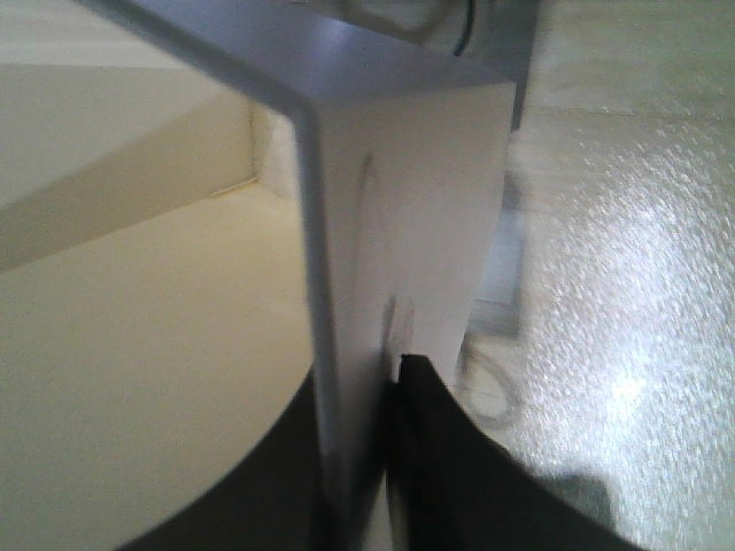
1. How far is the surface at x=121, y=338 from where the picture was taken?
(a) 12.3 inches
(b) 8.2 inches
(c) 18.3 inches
a
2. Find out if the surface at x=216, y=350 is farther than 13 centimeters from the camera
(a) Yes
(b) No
a
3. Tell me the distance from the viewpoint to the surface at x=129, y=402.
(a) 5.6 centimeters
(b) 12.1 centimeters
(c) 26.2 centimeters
c
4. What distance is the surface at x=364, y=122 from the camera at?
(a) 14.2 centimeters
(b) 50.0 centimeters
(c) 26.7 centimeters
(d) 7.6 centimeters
d
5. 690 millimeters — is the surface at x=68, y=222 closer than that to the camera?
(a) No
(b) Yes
b
